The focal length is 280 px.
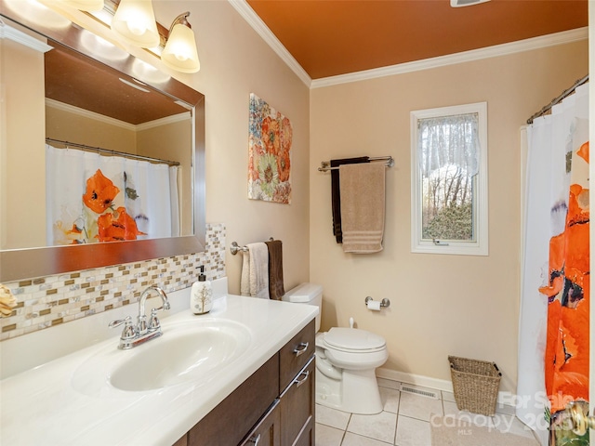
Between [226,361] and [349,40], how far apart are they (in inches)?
80.9

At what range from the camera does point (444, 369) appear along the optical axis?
2.10 metres

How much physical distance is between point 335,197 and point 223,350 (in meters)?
1.62

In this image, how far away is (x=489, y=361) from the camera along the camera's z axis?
6.52 ft

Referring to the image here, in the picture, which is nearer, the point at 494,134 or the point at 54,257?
the point at 54,257

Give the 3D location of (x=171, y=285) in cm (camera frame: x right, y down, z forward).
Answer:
(-52, 26, 114)

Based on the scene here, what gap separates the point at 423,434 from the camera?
1.65m

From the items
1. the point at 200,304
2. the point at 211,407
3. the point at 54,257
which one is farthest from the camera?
the point at 200,304

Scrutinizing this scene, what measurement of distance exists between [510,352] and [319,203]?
5.86 feet

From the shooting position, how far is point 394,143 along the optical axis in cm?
224

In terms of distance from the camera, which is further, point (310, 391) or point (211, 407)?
point (310, 391)

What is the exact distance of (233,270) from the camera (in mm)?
1517

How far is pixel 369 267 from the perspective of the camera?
2322 mm

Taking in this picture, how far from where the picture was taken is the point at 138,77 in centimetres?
101

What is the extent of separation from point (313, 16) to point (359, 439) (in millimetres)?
2511

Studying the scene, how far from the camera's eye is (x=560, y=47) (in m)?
1.86

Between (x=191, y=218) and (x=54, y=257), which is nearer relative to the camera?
(x=54, y=257)

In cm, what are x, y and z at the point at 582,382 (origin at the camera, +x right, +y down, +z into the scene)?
(122, 68, 118)

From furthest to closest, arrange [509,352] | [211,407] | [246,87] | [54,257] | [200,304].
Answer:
[509,352], [246,87], [200,304], [54,257], [211,407]

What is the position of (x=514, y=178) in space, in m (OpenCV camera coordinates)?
(1.53, -0.31, 1.95)

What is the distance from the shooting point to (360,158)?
226 cm

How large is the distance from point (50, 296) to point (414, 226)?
215 centimetres

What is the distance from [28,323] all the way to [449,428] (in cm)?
217
